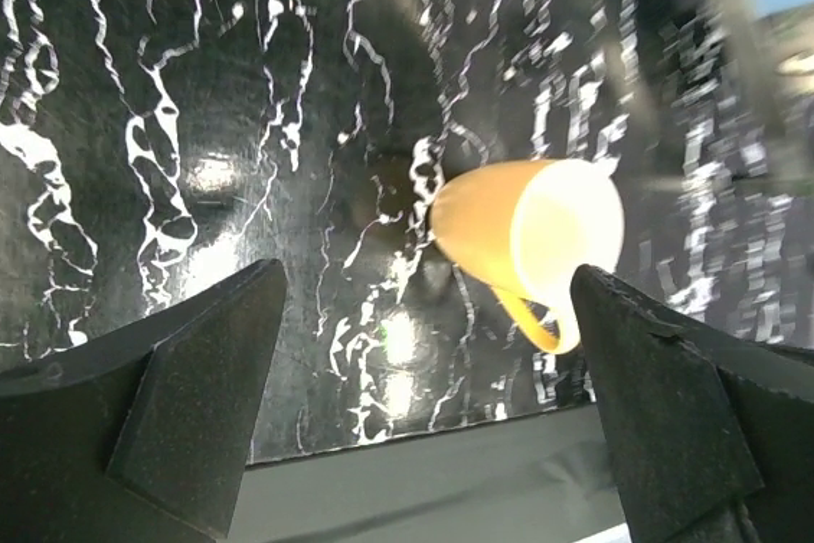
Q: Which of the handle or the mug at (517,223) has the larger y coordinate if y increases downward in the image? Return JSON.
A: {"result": "the handle"}
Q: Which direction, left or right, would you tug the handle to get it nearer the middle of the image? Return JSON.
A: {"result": "left"}
